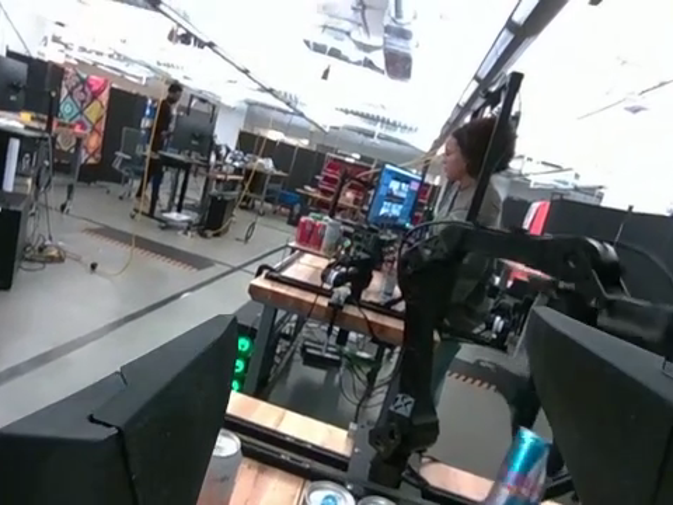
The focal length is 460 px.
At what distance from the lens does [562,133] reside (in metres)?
4.98

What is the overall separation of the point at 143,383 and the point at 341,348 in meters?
3.00

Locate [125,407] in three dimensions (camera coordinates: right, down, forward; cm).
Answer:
(-3.0, 2.2, 6.4)

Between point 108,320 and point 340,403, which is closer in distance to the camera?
point 340,403

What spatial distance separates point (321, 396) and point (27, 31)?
203.50 inches

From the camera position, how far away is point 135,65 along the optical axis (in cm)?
560.1

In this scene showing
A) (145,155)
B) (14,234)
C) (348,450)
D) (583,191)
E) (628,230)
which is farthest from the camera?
(145,155)

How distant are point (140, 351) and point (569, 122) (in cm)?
476.1

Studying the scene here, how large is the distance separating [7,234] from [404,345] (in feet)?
10.79

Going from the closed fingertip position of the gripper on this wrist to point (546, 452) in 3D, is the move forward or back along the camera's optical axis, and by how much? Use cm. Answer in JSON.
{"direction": "forward", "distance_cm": 43.1}

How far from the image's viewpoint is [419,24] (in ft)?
14.78

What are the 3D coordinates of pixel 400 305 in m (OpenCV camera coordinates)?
(0.288, 0.239, 2.066)

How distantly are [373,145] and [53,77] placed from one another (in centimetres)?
347.3

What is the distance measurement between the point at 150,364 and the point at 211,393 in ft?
0.06

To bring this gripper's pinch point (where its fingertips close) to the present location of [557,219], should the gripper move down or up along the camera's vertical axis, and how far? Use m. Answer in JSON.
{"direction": "up", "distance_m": 0.348}

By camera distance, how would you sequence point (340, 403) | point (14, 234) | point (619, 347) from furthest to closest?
1. point (14, 234)
2. point (340, 403)
3. point (619, 347)

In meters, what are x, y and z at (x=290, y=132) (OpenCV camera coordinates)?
(-0.591, -1.548, 5.874)

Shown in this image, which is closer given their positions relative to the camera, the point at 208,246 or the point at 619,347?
the point at 619,347

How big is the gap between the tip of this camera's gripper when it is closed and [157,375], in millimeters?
52

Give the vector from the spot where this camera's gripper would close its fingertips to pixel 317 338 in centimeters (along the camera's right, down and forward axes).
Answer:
(-13.9, 56.6, 297.6)

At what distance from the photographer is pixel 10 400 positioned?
2058 millimetres

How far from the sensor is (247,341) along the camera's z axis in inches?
94.33

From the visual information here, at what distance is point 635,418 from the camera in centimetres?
7.1

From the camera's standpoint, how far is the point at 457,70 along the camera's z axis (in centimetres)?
507.8

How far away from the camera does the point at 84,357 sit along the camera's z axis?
259.7cm

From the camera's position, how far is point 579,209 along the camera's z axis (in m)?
4.40

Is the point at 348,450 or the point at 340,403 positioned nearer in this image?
the point at 348,450
